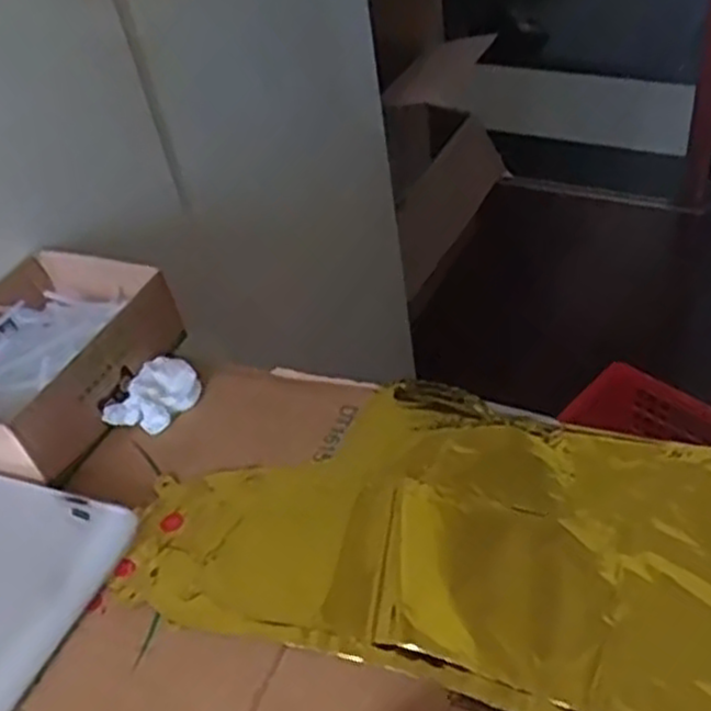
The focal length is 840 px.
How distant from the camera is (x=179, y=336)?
2.298 ft

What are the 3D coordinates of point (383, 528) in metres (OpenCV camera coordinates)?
(0.018, 0.109, 0.526)

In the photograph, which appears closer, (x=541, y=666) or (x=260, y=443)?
(x=541, y=666)

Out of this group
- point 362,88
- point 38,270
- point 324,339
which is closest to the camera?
point 38,270

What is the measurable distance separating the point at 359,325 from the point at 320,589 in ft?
3.342

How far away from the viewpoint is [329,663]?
47.2 cm

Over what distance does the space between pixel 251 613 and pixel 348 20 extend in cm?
94.2

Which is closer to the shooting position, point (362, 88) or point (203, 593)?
point (203, 593)

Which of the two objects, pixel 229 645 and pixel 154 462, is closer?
pixel 229 645

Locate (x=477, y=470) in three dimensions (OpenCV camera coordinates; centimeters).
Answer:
(8.2, 7.7, 55.6)

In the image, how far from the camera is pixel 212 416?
2.150 ft

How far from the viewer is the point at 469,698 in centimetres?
45.1

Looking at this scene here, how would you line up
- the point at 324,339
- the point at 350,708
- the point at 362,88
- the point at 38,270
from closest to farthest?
the point at 350,708, the point at 38,270, the point at 362,88, the point at 324,339

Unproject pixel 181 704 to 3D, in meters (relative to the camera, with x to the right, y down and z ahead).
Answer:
(-0.097, 0.195, 0.470)

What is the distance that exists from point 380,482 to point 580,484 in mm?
134

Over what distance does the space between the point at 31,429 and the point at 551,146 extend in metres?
2.262

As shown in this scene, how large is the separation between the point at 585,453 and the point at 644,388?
0.447m

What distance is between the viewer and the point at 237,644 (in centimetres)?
49.2

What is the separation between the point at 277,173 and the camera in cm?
138.5

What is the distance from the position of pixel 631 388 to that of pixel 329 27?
2.198 feet

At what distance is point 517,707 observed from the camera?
443 mm

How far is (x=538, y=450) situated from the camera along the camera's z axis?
573 mm

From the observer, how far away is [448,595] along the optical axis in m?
0.488
